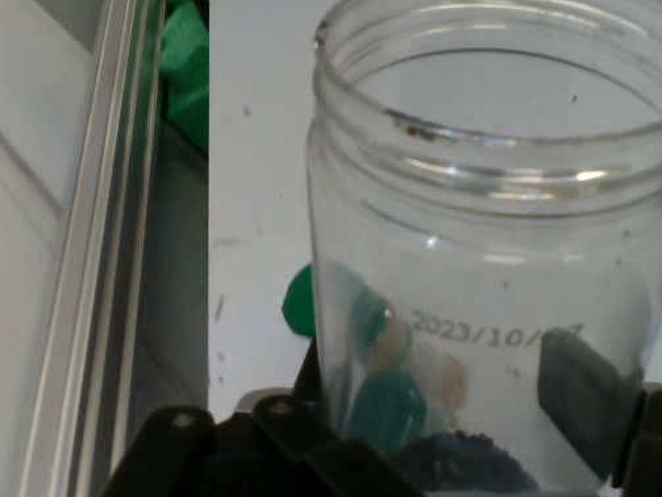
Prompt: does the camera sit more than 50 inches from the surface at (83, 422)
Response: no

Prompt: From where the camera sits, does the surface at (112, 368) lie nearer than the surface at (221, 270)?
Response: no

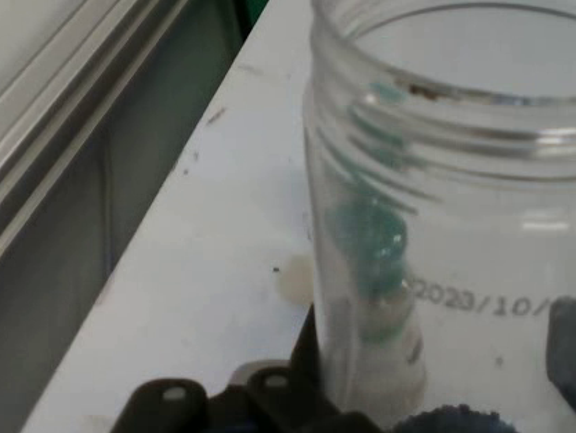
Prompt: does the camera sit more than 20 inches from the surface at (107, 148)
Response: yes

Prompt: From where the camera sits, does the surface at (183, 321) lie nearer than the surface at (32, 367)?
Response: yes

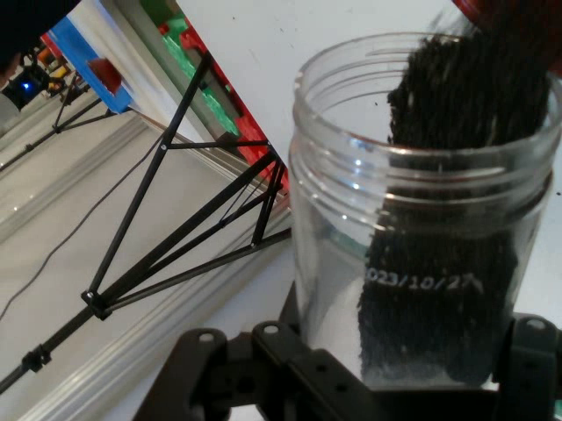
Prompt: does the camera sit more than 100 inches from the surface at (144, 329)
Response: no

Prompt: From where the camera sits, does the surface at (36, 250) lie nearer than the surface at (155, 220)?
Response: no

